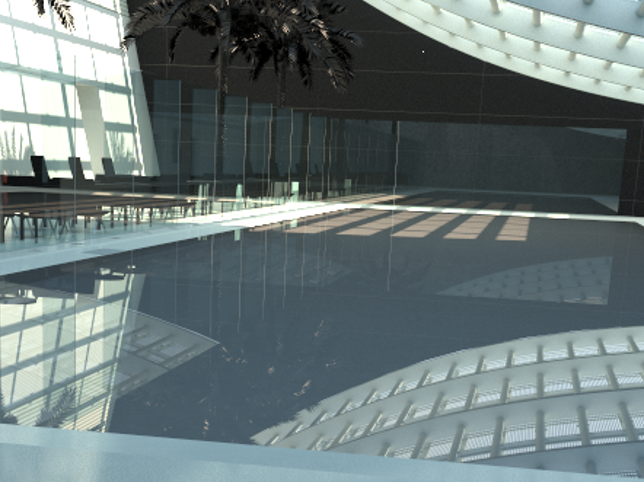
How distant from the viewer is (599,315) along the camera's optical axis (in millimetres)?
12844

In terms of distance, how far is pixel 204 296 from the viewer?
12896 mm

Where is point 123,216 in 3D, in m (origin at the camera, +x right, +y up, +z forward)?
(-3.30, 0.40, 21.53)

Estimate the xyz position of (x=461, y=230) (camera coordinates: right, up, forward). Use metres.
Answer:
(3.07, 0.18, 28.96)

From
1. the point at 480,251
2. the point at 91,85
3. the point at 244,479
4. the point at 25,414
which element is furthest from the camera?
the point at 480,251

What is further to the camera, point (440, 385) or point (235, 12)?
point (235, 12)

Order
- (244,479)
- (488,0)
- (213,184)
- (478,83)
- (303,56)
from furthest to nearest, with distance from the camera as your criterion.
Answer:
(478,83) > (303,56) > (488,0) > (213,184) > (244,479)

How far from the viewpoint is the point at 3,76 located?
1658cm

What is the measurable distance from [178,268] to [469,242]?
9.74m

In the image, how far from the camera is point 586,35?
30211 mm

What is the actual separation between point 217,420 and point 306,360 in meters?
2.30

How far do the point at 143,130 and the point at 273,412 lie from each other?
52.4 ft

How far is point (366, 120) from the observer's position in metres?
42.5

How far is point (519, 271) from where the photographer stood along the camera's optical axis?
59.1ft

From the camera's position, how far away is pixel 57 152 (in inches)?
727

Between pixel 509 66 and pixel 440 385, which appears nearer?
pixel 440 385

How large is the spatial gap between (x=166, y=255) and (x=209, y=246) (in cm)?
220

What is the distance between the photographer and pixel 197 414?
22.5 feet

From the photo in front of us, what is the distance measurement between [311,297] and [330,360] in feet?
13.8

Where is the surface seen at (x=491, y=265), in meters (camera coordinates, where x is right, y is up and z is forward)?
(2.45, -0.38, 18.85)

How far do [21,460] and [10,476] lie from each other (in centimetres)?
29

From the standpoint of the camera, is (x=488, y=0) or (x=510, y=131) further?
(x=510, y=131)

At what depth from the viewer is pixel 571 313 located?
1286cm
